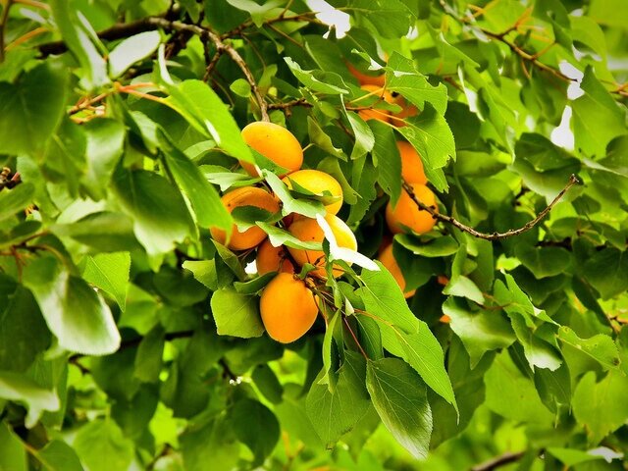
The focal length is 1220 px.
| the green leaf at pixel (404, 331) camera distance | 782 millimetres. |
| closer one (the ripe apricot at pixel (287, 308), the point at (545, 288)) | The ripe apricot at pixel (287, 308). |
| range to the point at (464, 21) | 1072 millimetres. |
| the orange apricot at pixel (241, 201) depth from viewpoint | 801 millimetres. |
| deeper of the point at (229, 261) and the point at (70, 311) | The point at (229, 261). |
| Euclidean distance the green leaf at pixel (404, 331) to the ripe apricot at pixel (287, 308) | 76 millimetres. |
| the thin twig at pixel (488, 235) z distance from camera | 866 millimetres. |
